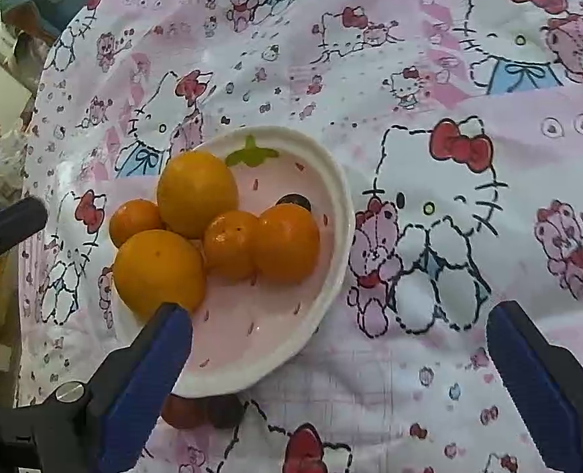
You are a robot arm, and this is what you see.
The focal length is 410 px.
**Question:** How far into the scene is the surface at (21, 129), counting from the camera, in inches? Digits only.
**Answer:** 69.3

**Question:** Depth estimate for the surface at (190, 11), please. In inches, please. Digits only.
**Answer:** 16.2

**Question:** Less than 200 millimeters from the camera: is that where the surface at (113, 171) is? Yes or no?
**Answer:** No

